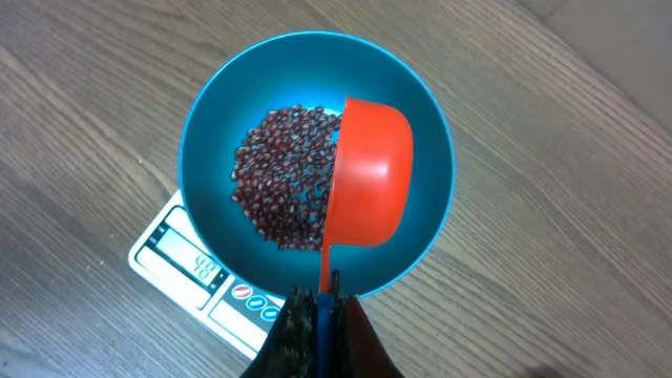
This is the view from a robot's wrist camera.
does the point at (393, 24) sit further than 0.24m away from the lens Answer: yes
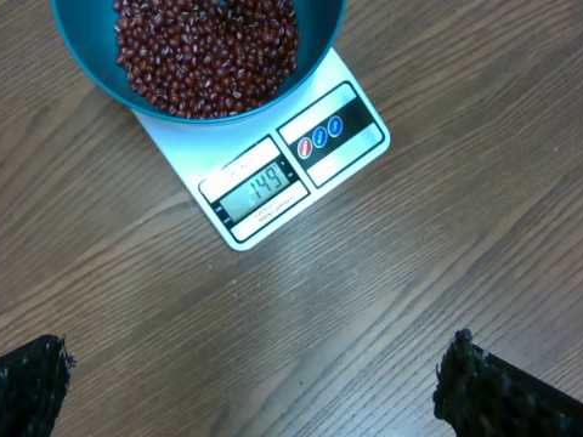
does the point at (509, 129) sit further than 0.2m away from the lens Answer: yes
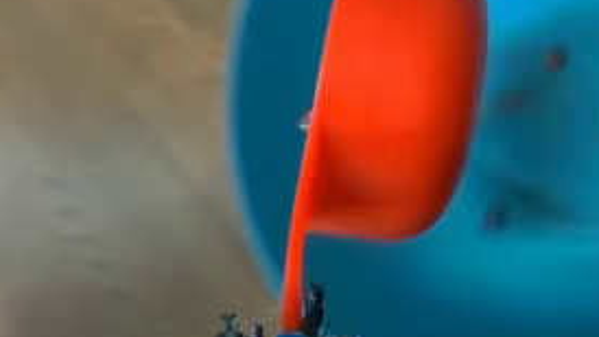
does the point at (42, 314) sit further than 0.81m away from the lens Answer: no
